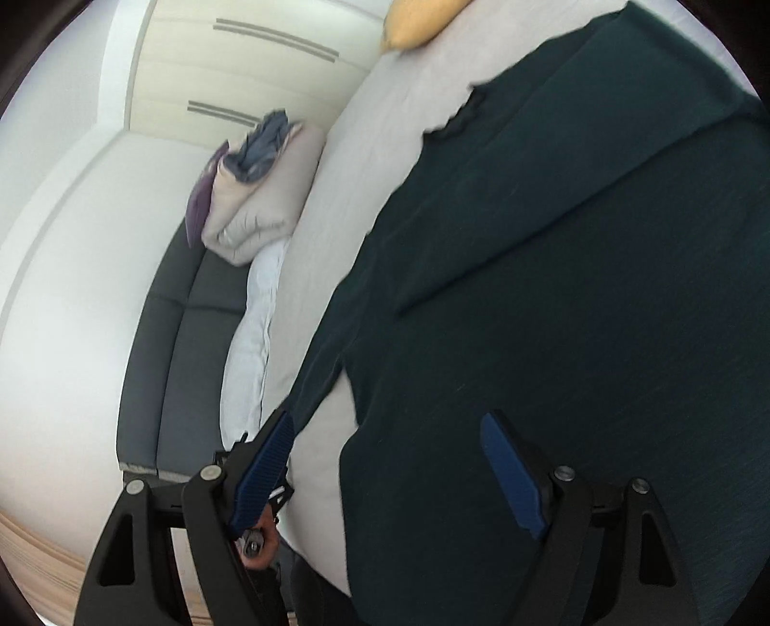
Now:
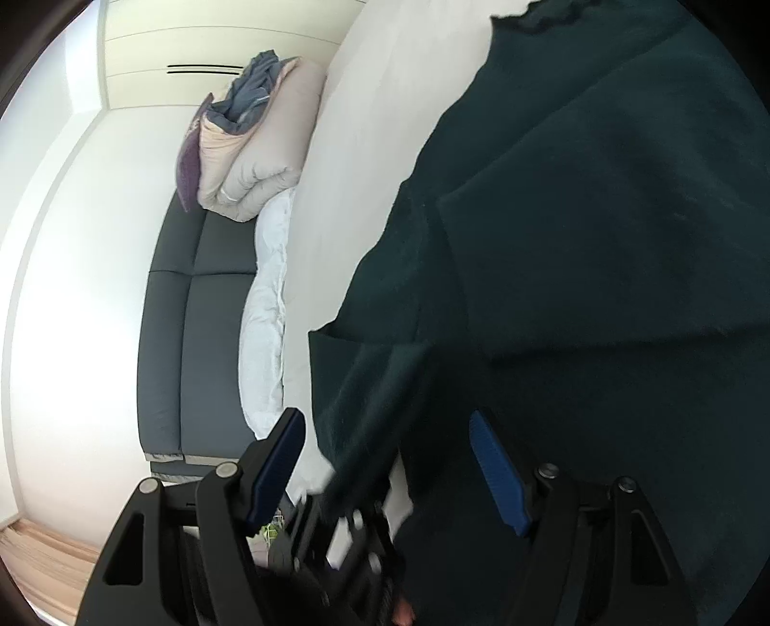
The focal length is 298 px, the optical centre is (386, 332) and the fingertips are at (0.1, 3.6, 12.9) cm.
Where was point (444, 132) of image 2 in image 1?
[392, 203]
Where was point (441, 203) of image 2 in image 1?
[383, 243]
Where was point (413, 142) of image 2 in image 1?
[376, 208]
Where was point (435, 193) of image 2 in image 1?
[382, 238]
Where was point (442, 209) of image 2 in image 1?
[383, 247]
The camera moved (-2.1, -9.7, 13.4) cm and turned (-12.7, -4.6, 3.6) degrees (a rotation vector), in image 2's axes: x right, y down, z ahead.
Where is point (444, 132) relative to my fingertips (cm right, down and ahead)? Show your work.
Match in image 1: (392, 203)
Lens distortion: too large to triangulate
Depth by eye: about 17.8 cm
Right of the camera: about 4.3 cm
Down from the camera: about -14.5 cm
From the fingertips = (right, down, depth) - fingertips = (4.3, -14.5, 17.8) - (0.1, 3.6, 12.9) = (4.2, -18.1, 4.9) cm
Is that point where the fingertips would close? no
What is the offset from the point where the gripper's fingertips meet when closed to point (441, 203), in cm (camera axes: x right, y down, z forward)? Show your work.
Match in image 1: (383, 243)
Lens distortion: too large to triangulate
Depth by eye: about 17.8 cm
Right of the camera: about 3.5 cm
Down from the camera: about -8.3 cm
From the fingertips = (right, down, depth) - fingertips = (3.5, -8.3, 17.8) - (0.1, 3.6, 12.9) = (3.4, -11.9, 4.9) cm
Is that point where the fingertips would close? no
